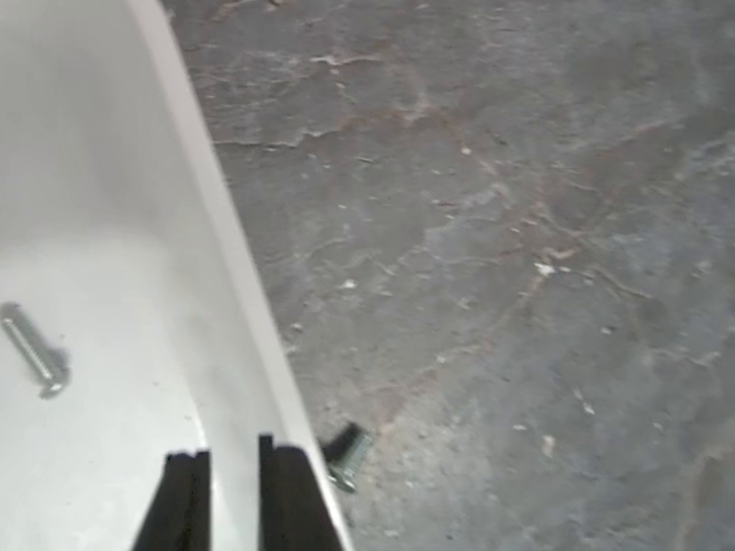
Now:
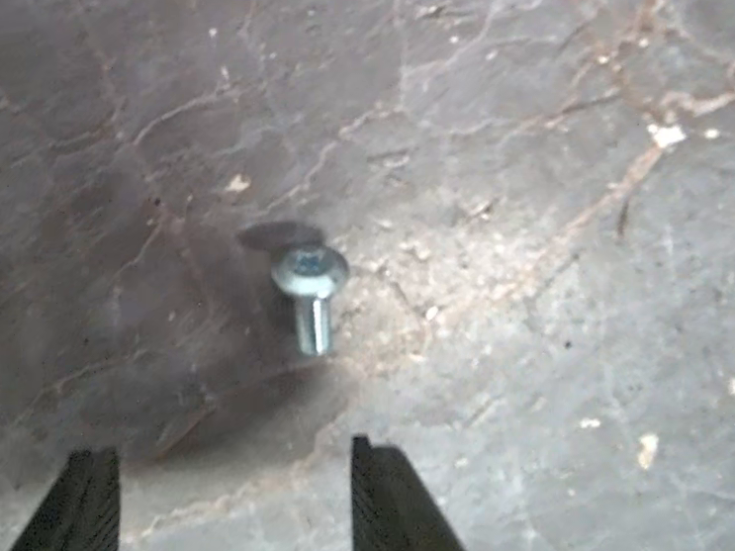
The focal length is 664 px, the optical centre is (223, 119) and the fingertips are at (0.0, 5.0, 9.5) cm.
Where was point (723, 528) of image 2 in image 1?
[590, 496]
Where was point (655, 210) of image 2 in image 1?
[542, 308]
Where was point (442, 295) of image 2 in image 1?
[445, 349]
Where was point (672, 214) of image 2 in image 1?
[550, 310]
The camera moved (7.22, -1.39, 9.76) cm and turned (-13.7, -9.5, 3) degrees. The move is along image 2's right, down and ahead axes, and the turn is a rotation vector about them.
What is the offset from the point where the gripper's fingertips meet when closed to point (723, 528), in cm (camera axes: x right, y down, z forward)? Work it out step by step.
Match in image 1: (590, 496)
Lens distortion: small
With the camera's turn undone = (590, 496) rotated by (13.7, 9.5, -3) degrees = (718, 315)
Parallax in y = 315 - 528 = -213 px
Pixels from centre = 315 - 119 = 196 px
Depth = (focal length * move down - pixels from centre * move ahead) / parallax = (664 * (-1.39) - 196 * 9.76) / (-213) = (-922.96 - 1912.96) / (-213) = -2835.92 / (-213) = 13.3 cm
Right of the camera: about 10.0 cm
Down from the camera: about 7.7 cm
Offset = (right, down, depth) - fingertips = (10.0, 7.7, 13.3) - (0.0, 5.0, 9.5) = (10.0, 2.7, 3.8) cm
Between the fingers? no
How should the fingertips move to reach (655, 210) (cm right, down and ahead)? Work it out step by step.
Match in image 1: (542, 308)
Lens distortion: small, but non-square pixels can throw off triangulation
Depth by eye: about 11.1 cm
Right of the camera = (x - centre x) * depth / focal length = (655 - 223) * 11.1 / 664 = 7.2 cm
Down from the camera = (y - centre y) * depth / focal length = (210 - 119) * 11.1 / 664 = 1.5 cm
Offset = (right, down, depth) - fingertips = (7.2, 1.5, 11.1) - (0.0, 5.0, 9.5) = (7.2, -3.5, 1.6) cm
Between the fingers? no
